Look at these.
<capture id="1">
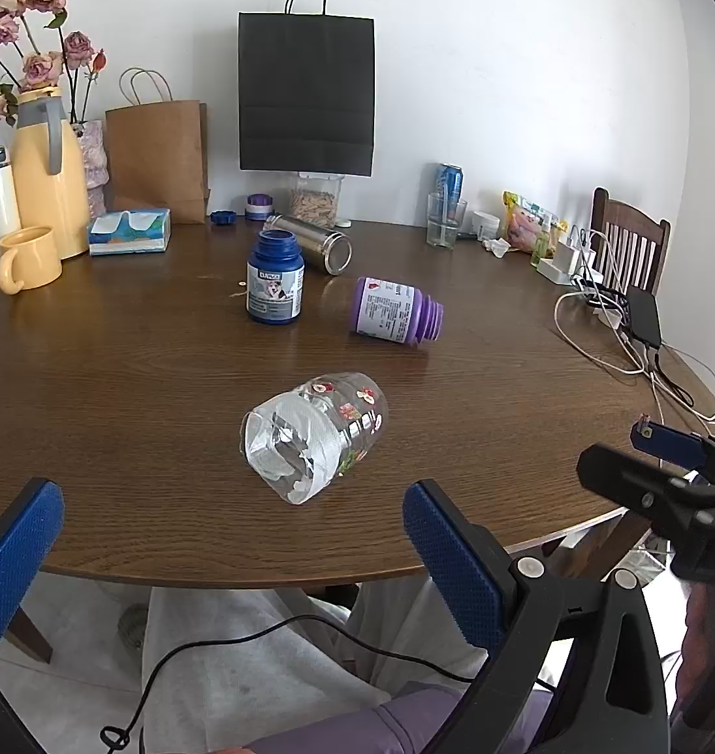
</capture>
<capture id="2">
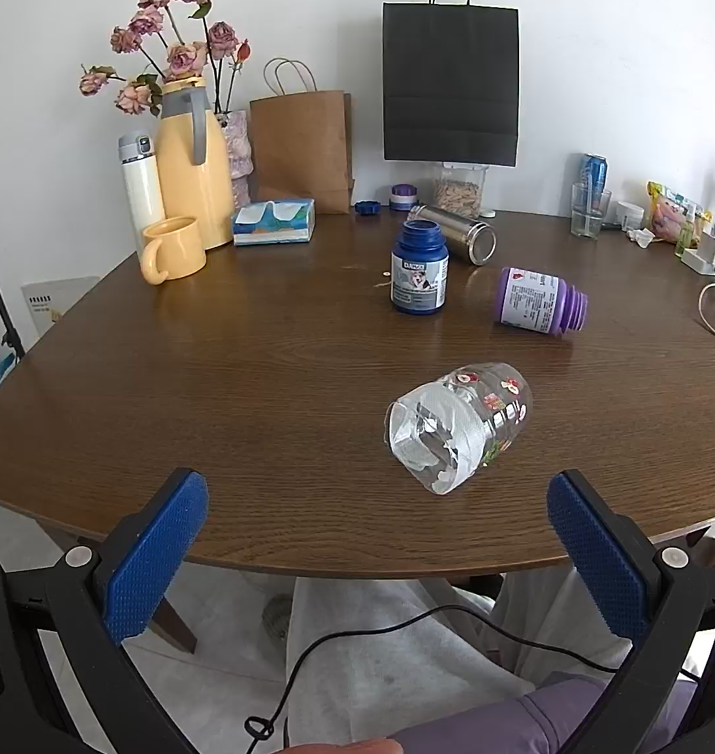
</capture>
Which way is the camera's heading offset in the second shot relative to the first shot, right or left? left
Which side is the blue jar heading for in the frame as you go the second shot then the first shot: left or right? left
